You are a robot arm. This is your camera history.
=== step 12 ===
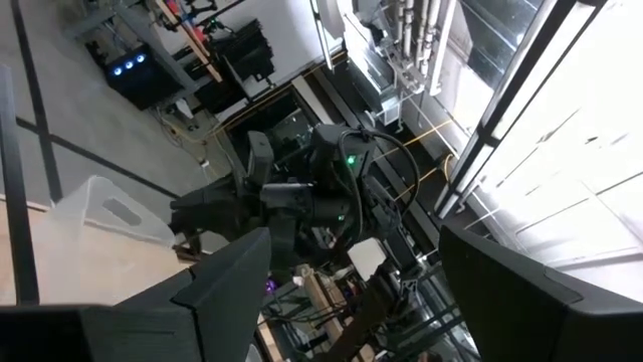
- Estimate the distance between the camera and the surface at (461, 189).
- 3.56 m from the camera.
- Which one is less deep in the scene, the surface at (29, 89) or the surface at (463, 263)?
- The surface at (463, 263), I think.
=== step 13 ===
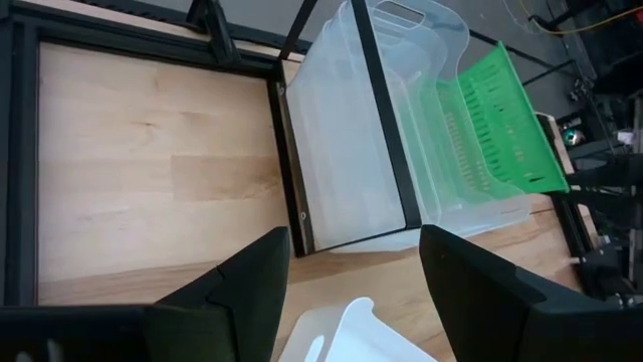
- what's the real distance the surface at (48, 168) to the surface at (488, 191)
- Approximately 0.36 m.
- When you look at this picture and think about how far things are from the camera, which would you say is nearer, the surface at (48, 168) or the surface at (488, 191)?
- The surface at (48, 168) is the nearer one.
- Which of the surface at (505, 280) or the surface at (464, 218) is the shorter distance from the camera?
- That's the surface at (505, 280).
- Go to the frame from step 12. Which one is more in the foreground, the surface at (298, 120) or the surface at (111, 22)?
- Looks like the surface at (111, 22).
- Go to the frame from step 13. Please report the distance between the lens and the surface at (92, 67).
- Approximately 0.27 m.
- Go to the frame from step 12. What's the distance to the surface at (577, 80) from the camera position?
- It's 2.45 m away.
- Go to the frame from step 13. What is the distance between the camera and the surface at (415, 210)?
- About 0.18 m from the camera.
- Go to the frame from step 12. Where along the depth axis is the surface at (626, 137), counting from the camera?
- Depth: 2.36 m.
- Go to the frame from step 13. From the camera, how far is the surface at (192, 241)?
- It's about 0.28 m away.
